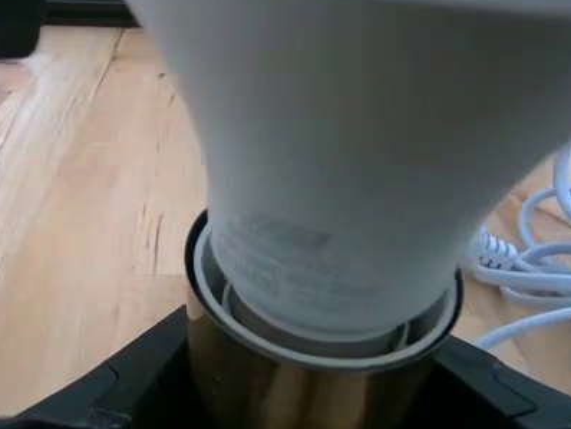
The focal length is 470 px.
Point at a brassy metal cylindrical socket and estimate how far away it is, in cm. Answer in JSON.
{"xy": [306, 406], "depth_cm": 7.0}
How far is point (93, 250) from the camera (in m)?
0.185
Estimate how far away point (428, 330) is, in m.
0.071
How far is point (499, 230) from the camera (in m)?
0.208
